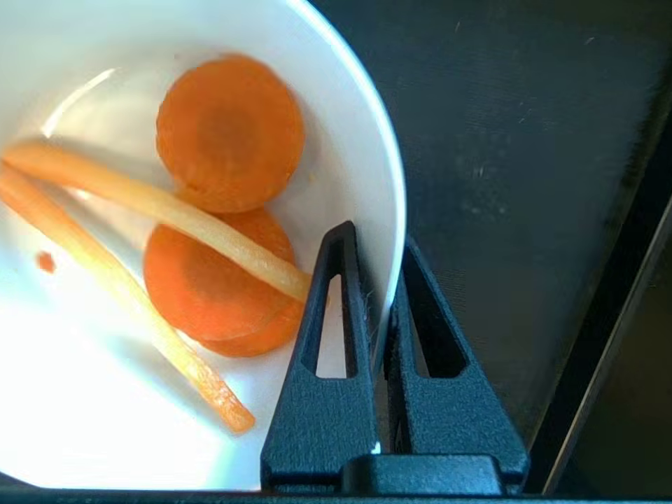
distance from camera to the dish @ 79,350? 136 millimetres
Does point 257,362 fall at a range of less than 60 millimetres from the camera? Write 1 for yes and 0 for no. 0
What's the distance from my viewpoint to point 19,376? 124 millimetres
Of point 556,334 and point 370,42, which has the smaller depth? point 370,42
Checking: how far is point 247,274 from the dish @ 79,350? 58 millimetres
